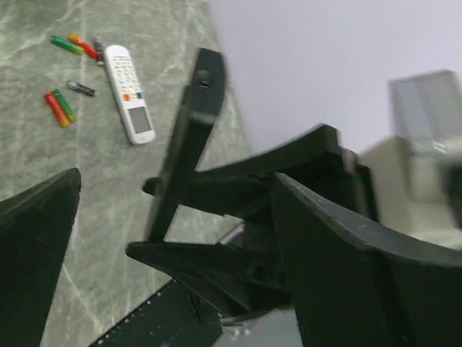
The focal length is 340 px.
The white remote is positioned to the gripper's left.
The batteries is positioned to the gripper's left.
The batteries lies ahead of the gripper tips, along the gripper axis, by 20.1 cm.
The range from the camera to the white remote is 48.1 cm.
